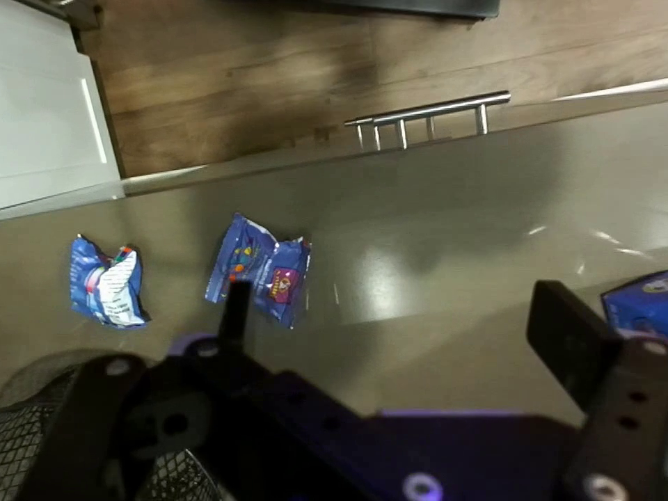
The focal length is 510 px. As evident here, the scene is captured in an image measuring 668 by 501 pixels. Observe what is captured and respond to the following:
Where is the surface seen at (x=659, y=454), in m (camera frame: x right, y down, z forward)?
(0.049, 0.031, 0.081)

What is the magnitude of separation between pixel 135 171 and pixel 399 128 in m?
0.954

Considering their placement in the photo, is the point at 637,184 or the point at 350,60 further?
the point at 350,60

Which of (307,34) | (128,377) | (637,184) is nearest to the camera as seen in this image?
(128,377)

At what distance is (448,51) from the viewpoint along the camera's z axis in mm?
1195

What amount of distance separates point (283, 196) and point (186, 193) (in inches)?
2.83

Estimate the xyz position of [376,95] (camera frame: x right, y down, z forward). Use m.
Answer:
(0.099, -0.365, 1.212)

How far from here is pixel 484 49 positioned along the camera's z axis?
47.05 inches

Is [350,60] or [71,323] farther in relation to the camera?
[350,60]

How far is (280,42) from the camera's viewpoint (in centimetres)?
118.4

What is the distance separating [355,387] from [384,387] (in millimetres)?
22

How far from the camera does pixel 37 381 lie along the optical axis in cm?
40.3

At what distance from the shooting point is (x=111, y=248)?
37.9 centimetres

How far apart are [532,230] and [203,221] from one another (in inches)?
9.46

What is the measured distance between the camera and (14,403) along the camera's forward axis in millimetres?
400

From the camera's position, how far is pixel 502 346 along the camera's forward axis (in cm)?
39.9

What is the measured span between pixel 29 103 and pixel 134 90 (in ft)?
1.091

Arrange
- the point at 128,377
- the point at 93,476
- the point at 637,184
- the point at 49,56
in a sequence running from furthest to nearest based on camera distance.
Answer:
the point at 49,56 > the point at 637,184 > the point at 128,377 > the point at 93,476

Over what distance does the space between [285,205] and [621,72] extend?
3.758ft

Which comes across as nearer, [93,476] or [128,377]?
[93,476]

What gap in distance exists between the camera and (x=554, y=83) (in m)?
1.213

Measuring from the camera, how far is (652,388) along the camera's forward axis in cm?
9.9

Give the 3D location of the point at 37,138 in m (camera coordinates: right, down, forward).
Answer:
(-0.549, -0.207, 0.911)
